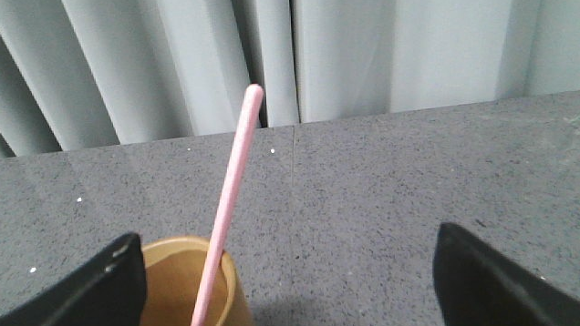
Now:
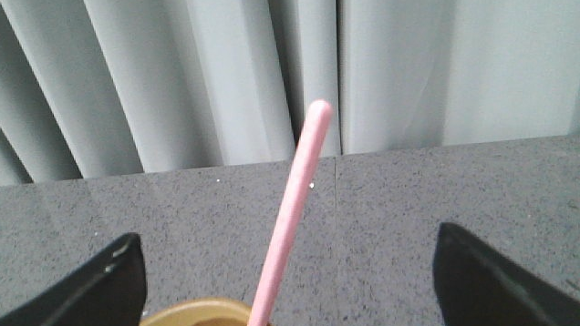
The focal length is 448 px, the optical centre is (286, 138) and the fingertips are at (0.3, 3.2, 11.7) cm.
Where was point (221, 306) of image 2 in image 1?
[188, 241]
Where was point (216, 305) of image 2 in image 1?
[185, 241]
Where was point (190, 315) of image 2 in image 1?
[163, 250]
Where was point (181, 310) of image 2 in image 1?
[156, 247]
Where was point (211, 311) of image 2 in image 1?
[180, 246]
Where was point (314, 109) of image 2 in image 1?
[249, 91]
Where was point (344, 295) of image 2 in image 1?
[297, 240]
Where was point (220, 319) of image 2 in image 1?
[188, 251]
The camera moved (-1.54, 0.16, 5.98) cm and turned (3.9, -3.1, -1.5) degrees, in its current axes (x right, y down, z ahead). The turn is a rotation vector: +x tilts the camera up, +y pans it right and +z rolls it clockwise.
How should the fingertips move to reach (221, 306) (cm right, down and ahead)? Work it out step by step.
Match in image 1: (188, 241)
Lens distortion: small
Without the rotation = (188, 241) rotated by (-3.9, 3.1, 1.5) degrees = (209, 270)
Parallax in y = 270 - 306 = -36 px
Pixels from centre = 270 - 138 = 132 px
Depth = (focal length × move down - pixels from centre × move ahead) / parallax = (448 × 0.16 - 132 × 5.98) / (-36) = (71.68 - 789.36) / (-36) = -717.68 / (-36) = 19.9 cm
Right of the camera = (x - centre x) × depth / focal length = (221 - 286) × 19.9 / 448 = -2.9 cm
Down from the camera = (y - centre y) × depth / focal length = (306 - 138) × 19.9 / 448 = 7.5 cm
From the fingertips = (right, down, depth) - fingertips = (-2.9, 7.5, 19.9) - (0.3, 3.2, 11.7) = (-3.2, 4.3, 8.2) cm
Between the fingers? no
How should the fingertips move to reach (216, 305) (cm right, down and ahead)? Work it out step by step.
Match in image 1: (185, 241)
Lens distortion: small
Without the rotation = (185, 241) rotated by (-3.9, 3.1, 1.5) degrees = (206, 270)
Parallax in y = 270 - 305 = -35 px
Pixels from centre = 270 - 138 = 132 px
Depth = (focal length × move down - pixels from centre × move ahead) / parallax = (448 × 0.16 - 132 × 5.98) / (-35) = (71.68 - 789.36) / (-35) = -717.68 / (-35) = 20.5 cm
Right of the camera = (x - centre x) × depth / focal length = (216 - 286) × 20.5 / 448 = -3.2 cm
Down from the camera = (y - centre y) × depth / focal length = (305 - 138) × 20.5 / 448 = 7.6 cm
From the fingertips = (right, down, depth) - fingertips = (-3.2, 7.6, 20.5) - (0.3, 3.2, 11.7) = (-3.5, 4.4, 8.8) cm
Between the fingers? no
